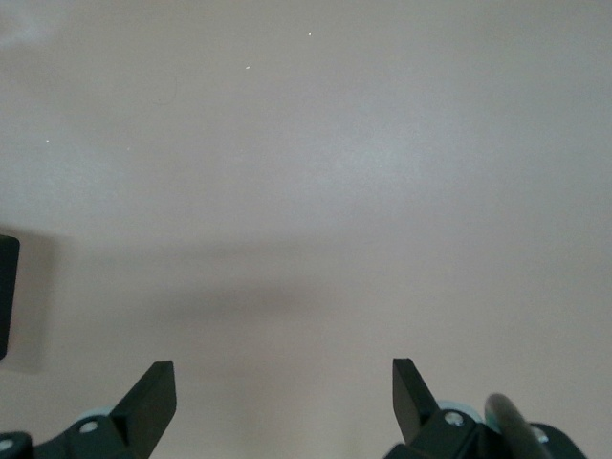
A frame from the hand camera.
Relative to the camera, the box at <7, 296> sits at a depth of 63.3 centimetres.
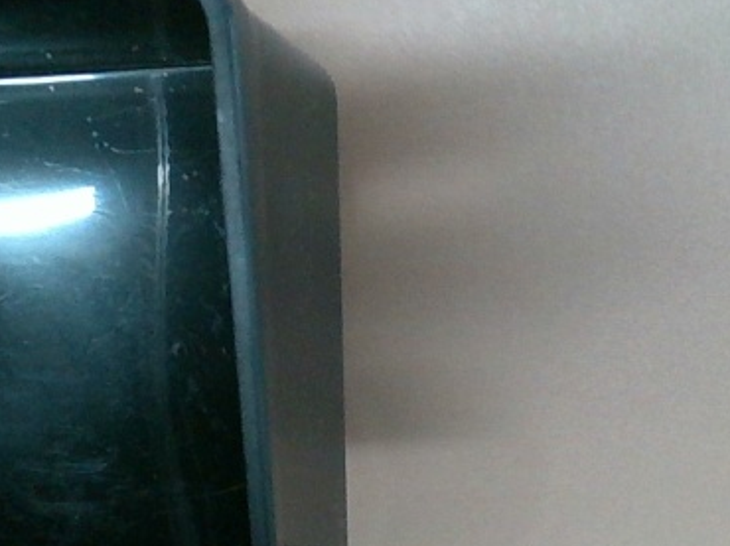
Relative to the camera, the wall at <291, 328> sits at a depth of 14.1 centimetres.
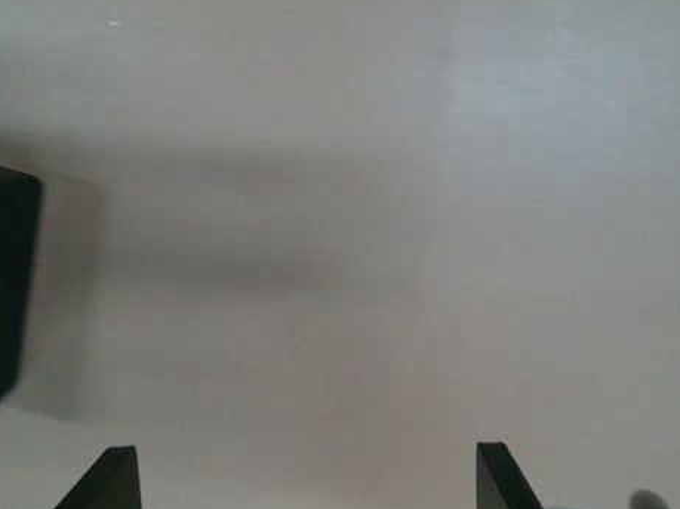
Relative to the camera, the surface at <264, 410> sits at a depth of 55.8 centimetres.
